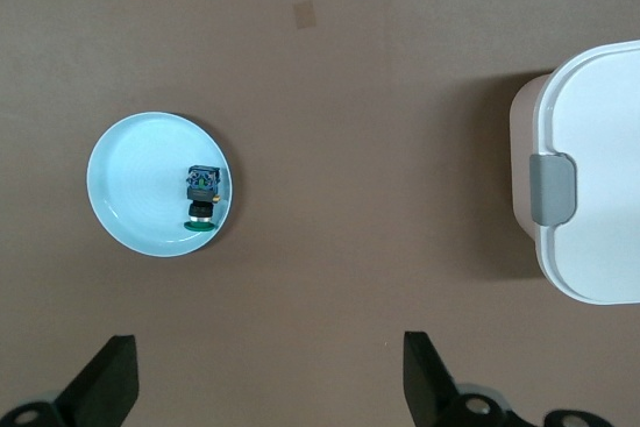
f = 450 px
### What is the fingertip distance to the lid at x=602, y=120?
Around 359 mm

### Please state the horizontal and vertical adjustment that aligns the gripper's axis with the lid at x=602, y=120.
Right 266 mm, up 86 mm

